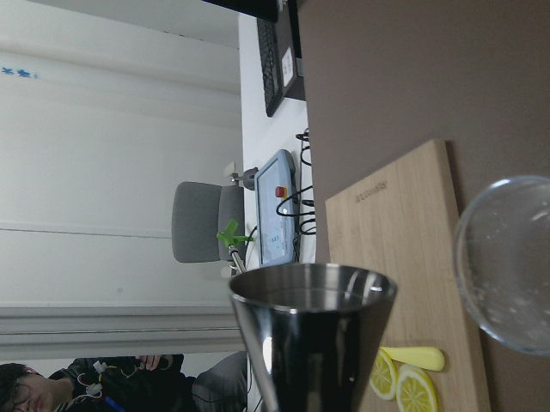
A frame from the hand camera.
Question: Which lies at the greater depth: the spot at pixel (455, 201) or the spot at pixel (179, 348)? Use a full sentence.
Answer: Of the pair the spot at pixel (455, 201) and the spot at pixel (179, 348), the one farther out is the spot at pixel (179, 348).

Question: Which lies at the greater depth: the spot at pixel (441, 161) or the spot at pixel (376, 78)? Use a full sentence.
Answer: Of the pair the spot at pixel (441, 161) and the spot at pixel (376, 78), the one farther out is the spot at pixel (376, 78).

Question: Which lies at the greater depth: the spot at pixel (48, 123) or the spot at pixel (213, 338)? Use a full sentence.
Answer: Of the pair the spot at pixel (48, 123) and the spot at pixel (213, 338), the one farther out is the spot at pixel (48, 123).

